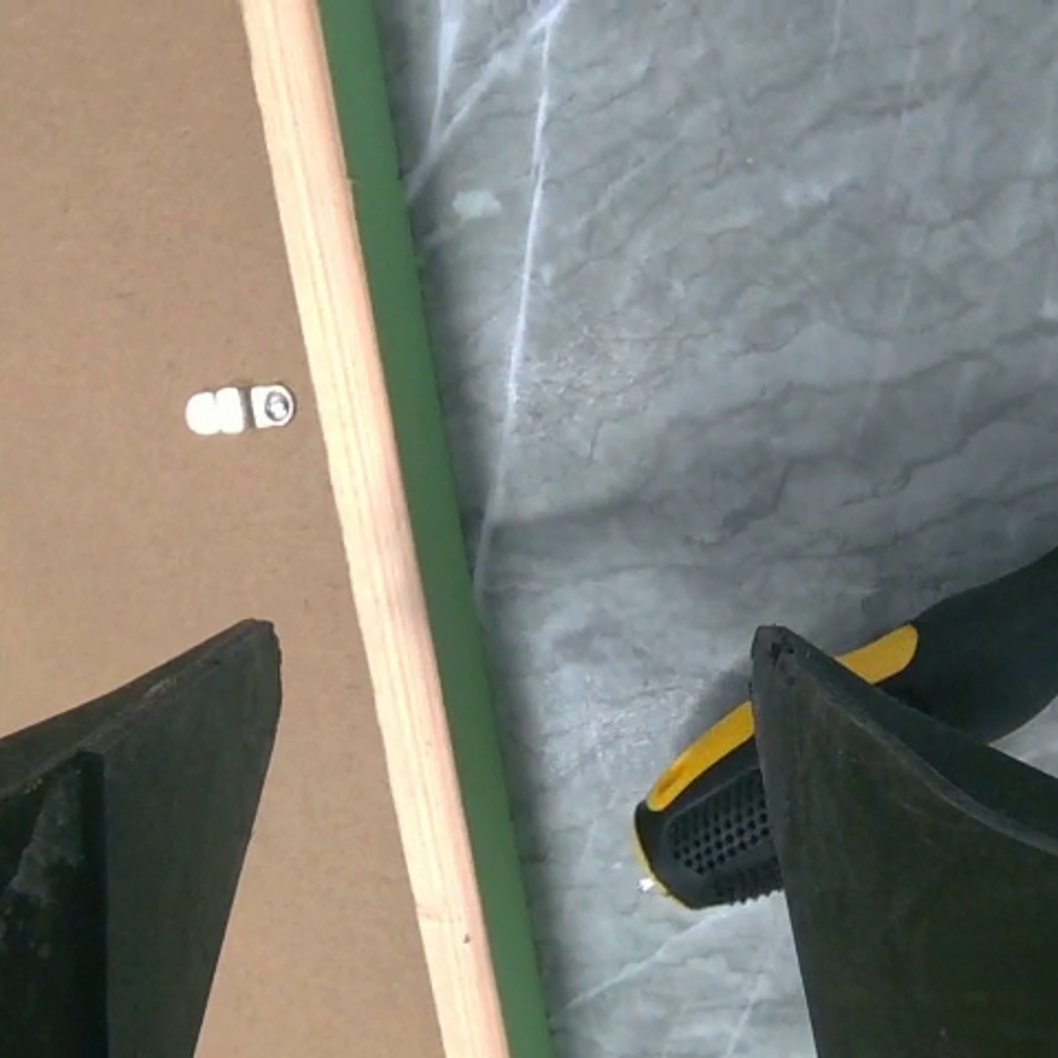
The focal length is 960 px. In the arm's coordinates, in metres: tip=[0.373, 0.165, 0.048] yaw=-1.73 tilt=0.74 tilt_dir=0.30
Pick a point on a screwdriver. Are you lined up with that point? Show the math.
Screwdriver: at (995, 649)
Spot straight below the gripper: (592, 584)
Offset right in the picture ≈ 0.070 m
Offset up in the picture ≈ 0.001 m
Picture right, in the arm's axes = (cos(yaw), sin(yaw)) = (cos(-1.73), sin(-1.73)) = (-0.159, -0.987)
Picture up, in the arm's axes = (-sin(yaw), cos(yaw)) = (0.987, -0.159)
Move = offset right × picture right + offset up × picture up = 0.070 × (-0.159, -0.987) + 0.001 × (0.987, -0.159) = (-0.010, -0.069) m
Goal = tip + move = (0.373, 0.165) + (-0.010, -0.069) = (0.363, 0.096) m
Length of the move = √((-0.010)² + (-0.069)²) = 0.070 m
Lined up (within 0.02 m)? 0.070 ≥ 0.02, so no
